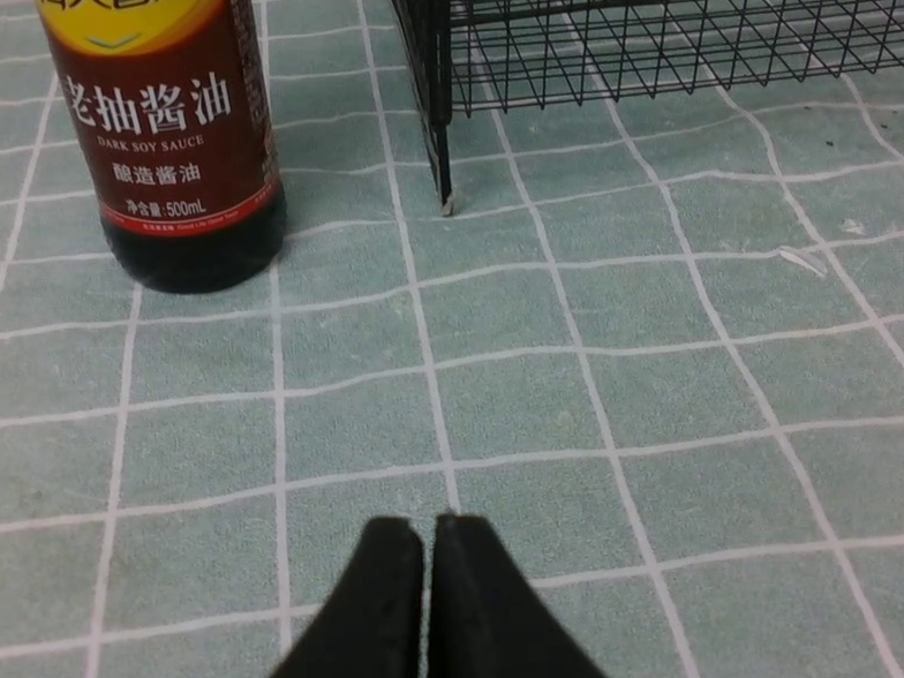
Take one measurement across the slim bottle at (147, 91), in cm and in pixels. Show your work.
Physical size ≈ 5.8 cm
Opposite edges: (68, 106), (262, 71)
Size in the image = √((262 - 68)² + (106 - 71)²) = 197 px
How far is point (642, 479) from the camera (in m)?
0.281
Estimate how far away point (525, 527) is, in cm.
27.1
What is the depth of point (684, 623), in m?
0.249
